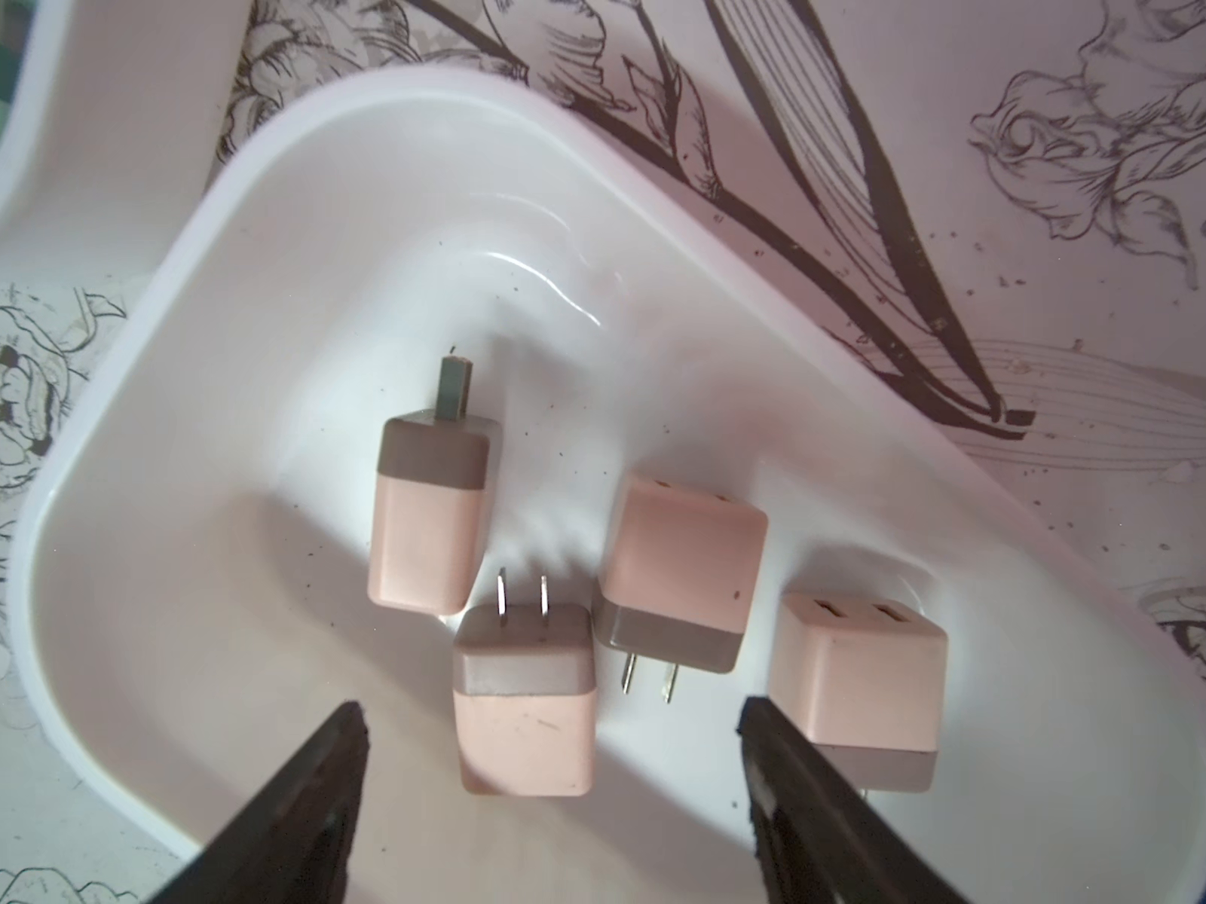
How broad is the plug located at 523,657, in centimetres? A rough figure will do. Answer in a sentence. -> The width across the plug located at 523,657 works out to 4 cm.
